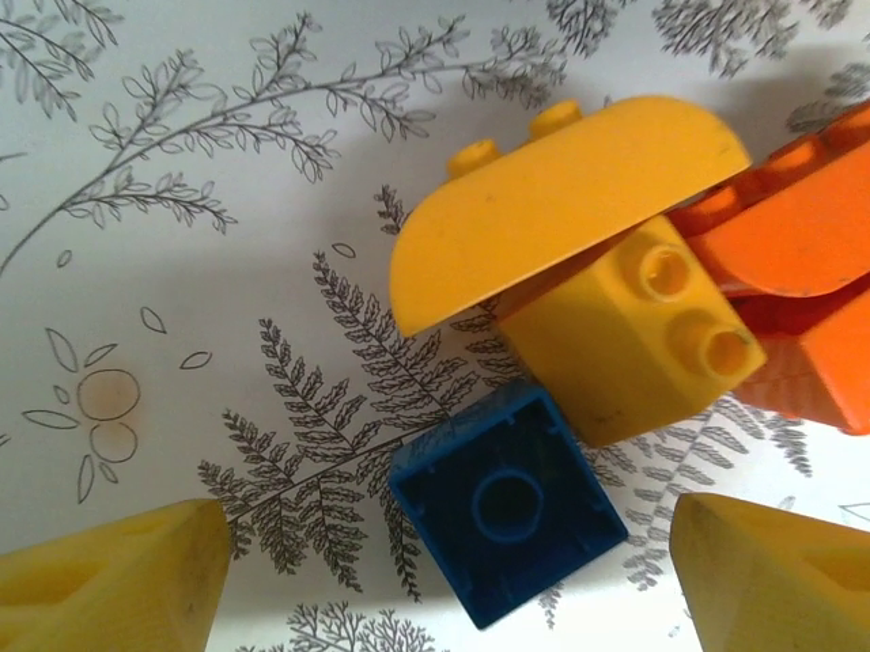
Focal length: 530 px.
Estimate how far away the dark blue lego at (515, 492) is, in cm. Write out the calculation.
True size ≈ 3.1 cm
Edge pixels: (428, 547), (580, 452)
Size in the image = √((580 - 428)² + (547 - 452)²) = 179 px
Distance from the camera = focal length · true size / size in the image = 530 · 3.1 / 179 = 9.2 cm
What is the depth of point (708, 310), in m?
0.087
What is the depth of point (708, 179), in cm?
8.5
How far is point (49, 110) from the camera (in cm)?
10.9
